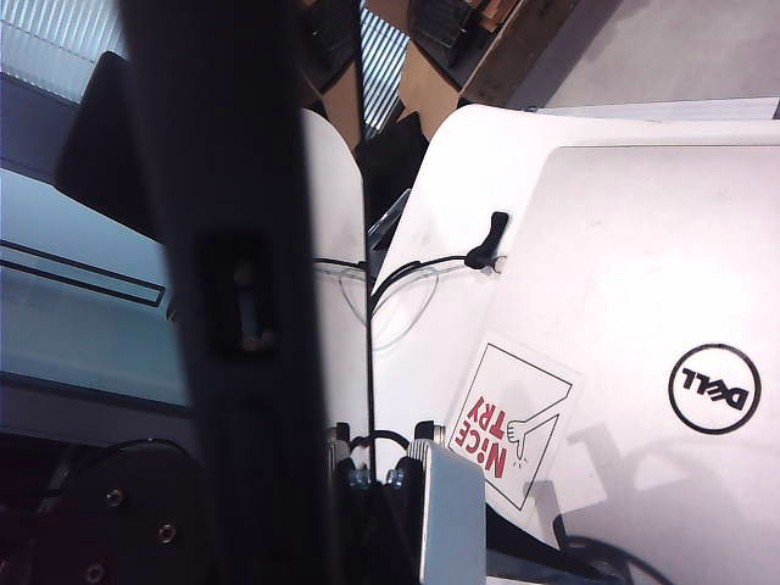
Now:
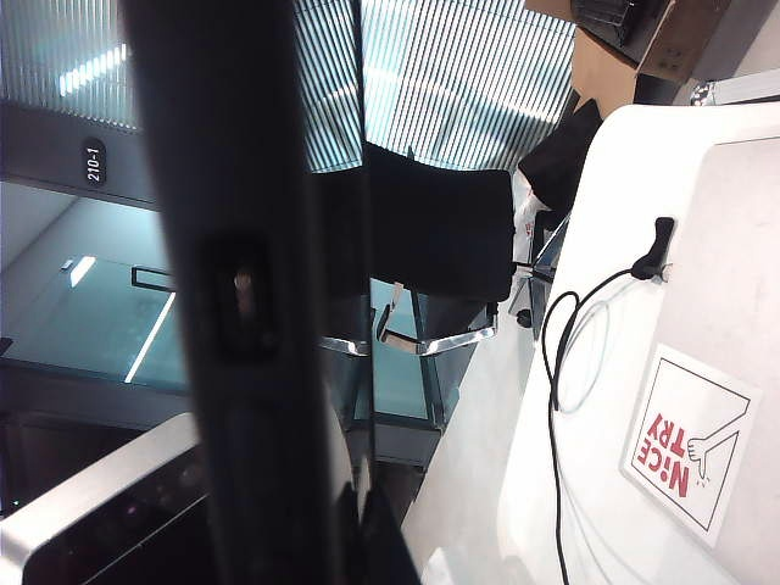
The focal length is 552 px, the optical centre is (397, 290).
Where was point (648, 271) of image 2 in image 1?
[481, 261]
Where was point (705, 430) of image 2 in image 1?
[526, 413]
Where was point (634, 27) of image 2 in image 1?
[460, 54]
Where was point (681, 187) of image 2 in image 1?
[519, 186]
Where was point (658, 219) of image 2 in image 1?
[494, 214]
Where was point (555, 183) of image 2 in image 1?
[373, 184]
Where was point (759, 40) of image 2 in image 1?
[562, 90]
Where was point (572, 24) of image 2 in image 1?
[406, 36]
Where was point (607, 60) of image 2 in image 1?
[434, 77]
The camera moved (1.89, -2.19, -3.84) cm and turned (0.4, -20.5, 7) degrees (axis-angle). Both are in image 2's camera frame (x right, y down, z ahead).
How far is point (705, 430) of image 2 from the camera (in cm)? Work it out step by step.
Same point in image 1: (526, 413)
Lens distortion: small
Corrected for the turn = (526, 413) rotated by (-0.4, 20.5, -7) degrees = (783, 406)
Shift in x = 783 - 705 = 78 px
Pixels from centre = 783 - 397 = 386 px
Depth = (focal length * move right - pixels from centre * move ahead) / shift = (552 * 1.89 - 386 * (-3.84)) / 78 = (1043.28 - (-1482.24)) / 78 = 2525.52 / 78 = 32.4 cm
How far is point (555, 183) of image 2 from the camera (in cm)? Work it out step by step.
Same point in image 1: (373, 184)
Lens distortion: small
Corrected for the turn = (373, 184) rotated by (-0.4, 20.5, -7) degrees = (562, 175)
Shift in y = 175 - 183 = -8 px, too small to triangulate
Estimated depth ~ 194.7 cm
